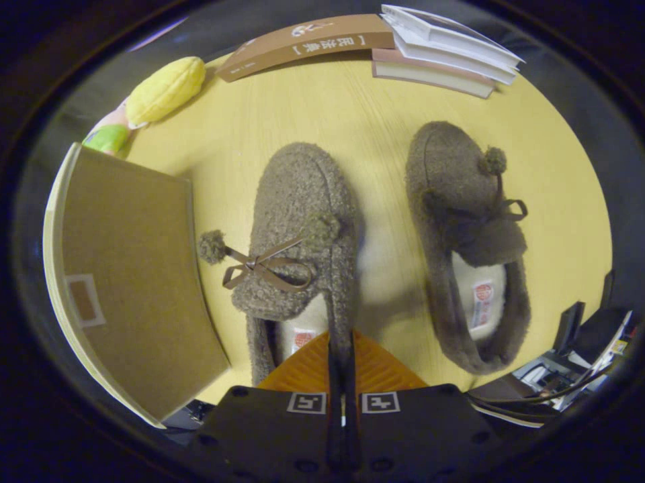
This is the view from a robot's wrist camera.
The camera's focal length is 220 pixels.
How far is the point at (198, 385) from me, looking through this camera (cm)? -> Roughly 14.7 cm from the viewpoint.
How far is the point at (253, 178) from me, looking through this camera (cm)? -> Roughly 21.2 cm from the viewpoint.
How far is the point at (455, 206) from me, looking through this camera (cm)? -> Roughly 11.9 cm from the viewpoint.
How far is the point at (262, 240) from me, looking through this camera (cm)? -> Roughly 14.1 cm from the viewpoint.
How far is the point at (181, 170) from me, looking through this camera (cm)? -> Roughly 23.2 cm from the viewpoint.
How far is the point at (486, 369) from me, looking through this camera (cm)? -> Roughly 9.9 cm from the viewpoint.
